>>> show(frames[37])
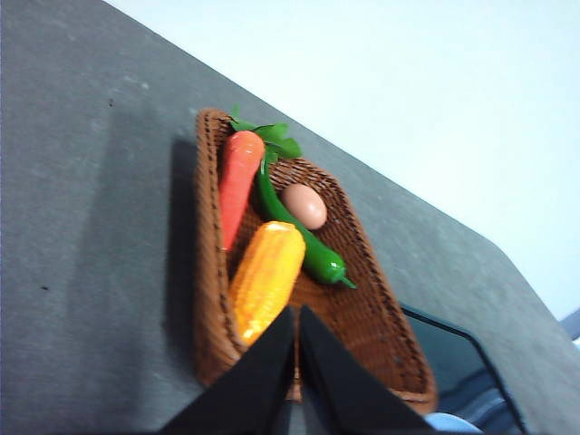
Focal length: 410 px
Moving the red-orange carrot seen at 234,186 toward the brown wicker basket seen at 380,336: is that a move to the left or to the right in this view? right
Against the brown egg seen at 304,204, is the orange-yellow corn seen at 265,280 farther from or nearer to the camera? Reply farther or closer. closer
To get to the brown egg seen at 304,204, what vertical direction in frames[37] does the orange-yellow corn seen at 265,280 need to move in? up
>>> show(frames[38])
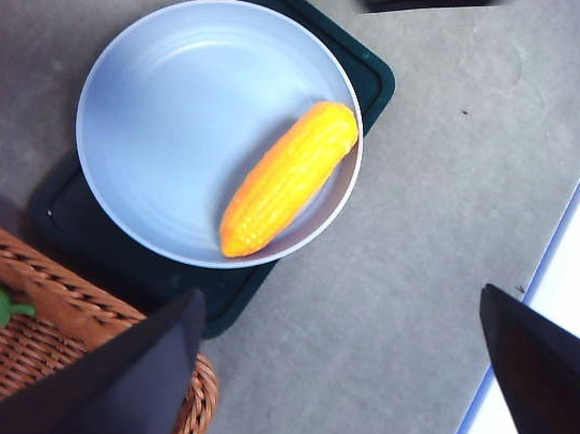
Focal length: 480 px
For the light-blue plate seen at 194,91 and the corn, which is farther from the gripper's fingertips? the light-blue plate
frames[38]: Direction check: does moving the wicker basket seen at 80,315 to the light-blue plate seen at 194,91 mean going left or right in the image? right
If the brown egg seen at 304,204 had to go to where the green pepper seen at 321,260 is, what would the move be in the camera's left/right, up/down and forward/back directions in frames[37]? right: 15 mm, down: 54 mm and back: 54 mm
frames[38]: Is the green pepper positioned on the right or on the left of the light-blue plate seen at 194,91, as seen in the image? left
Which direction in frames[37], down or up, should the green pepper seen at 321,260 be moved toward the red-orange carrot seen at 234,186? up
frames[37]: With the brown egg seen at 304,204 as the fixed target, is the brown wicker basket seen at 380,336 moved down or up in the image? up
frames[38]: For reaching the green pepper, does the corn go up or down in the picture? down
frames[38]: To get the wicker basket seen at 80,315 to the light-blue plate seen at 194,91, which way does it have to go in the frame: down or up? up
